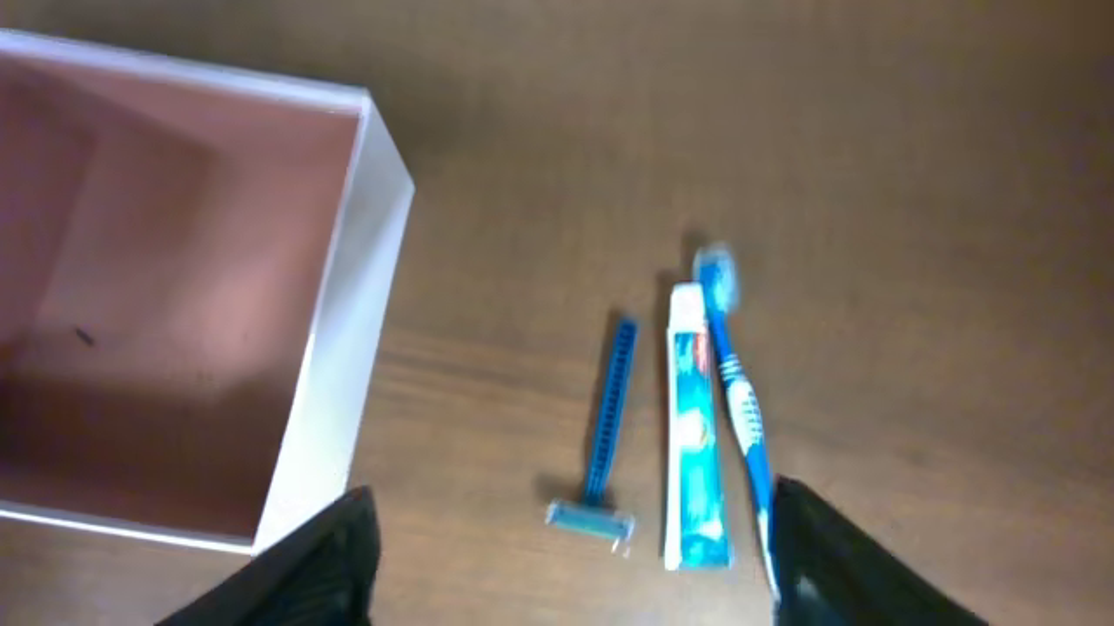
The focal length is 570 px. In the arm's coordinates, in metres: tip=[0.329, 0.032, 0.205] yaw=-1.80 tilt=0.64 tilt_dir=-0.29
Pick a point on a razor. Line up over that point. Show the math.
Razor: at (606, 400)
Where the gripper would land: (535, 460)
Error right in the image ~ 0.038 m
Error up in the image ~ 0.031 m
Image right, in the arm's axes = (cos(yaw), sin(yaw)) = (cos(-1.80), sin(-1.80)) = (-0.227, -0.974)
Image up, in the arm's axes = (-sin(yaw), cos(yaw)) = (0.974, -0.227)
Move = error right * image right + error up * image up = 0.038 * (-0.227, -0.974) + 0.031 * (0.974, -0.227) = (0.022, -0.044) m
Target = tip + move = (0.329, 0.032) + (0.022, -0.044) = (0.351, -0.012) m
Length of the move = sqrt(0.022**2 + (-0.044)**2) = 0.049 m
Already lined up (within 0.02 m)? 0.049 >= 0.02, so no
